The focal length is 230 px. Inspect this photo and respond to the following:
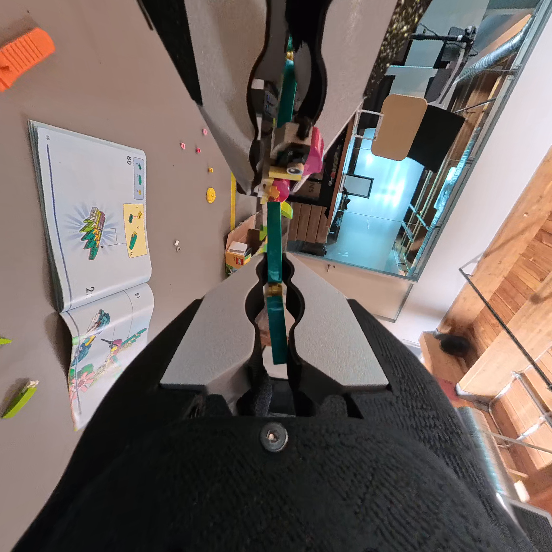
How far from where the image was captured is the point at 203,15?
0.234 feet

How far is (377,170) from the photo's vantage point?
3.467 m

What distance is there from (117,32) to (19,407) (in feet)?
1.393

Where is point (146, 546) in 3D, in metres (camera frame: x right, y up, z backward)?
(-0.021, -0.043, -0.037)

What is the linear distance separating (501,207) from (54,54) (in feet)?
14.613

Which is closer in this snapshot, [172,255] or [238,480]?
[238,480]

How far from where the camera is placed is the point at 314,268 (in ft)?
14.989

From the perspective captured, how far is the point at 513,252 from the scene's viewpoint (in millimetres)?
3269

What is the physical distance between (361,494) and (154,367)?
6.0 cm

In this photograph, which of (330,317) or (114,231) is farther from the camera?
(114,231)

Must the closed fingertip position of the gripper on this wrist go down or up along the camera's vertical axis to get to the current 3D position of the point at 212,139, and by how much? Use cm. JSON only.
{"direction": "up", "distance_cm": 26.1}

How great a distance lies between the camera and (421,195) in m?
3.711

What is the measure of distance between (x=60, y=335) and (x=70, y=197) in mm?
164

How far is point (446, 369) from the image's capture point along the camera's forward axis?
3665 mm

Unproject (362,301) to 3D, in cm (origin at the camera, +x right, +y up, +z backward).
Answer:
(169.5, -49.5, -455.9)

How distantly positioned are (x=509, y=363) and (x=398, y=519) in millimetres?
4048

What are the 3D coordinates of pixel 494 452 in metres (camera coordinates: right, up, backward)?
(2.000, -1.609, -2.116)

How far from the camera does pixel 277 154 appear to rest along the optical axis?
106 mm

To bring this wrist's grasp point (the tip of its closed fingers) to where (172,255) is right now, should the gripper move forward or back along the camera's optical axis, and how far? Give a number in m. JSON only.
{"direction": "forward", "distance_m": 0.281}

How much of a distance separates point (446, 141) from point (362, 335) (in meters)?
1.652

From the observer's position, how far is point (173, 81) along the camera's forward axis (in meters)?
0.341

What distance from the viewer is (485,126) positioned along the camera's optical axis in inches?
114.09

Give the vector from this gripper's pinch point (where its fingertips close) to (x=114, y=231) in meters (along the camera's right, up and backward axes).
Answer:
(-0.215, 0.045, -0.156)

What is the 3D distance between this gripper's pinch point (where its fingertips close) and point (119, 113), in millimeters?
292

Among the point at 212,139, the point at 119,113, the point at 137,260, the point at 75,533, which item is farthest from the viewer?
the point at 212,139

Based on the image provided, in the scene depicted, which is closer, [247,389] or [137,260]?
[247,389]

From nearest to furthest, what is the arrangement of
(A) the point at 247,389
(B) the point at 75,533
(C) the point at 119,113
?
(B) the point at 75,533 → (A) the point at 247,389 → (C) the point at 119,113
